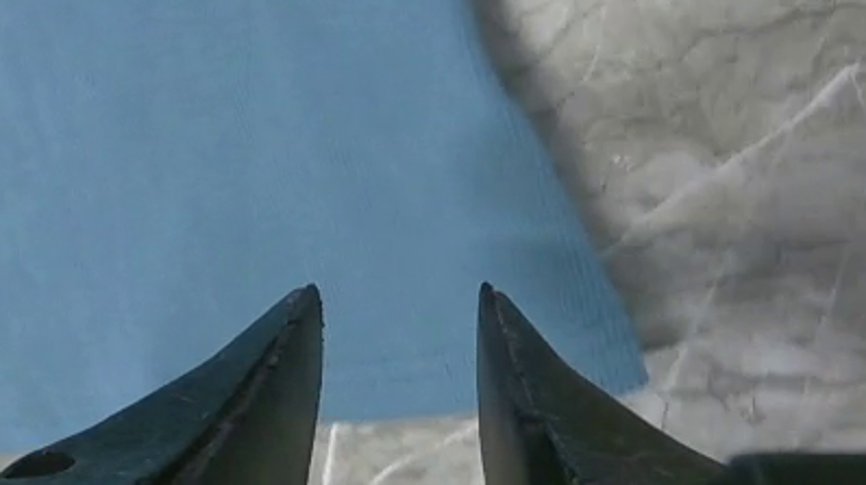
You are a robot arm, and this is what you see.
the cloth located at <96, 53> forward distance from tips along the gripper's axis: 91 mm
left or right from the fingertips to the cloth located at <96, 53>: Left
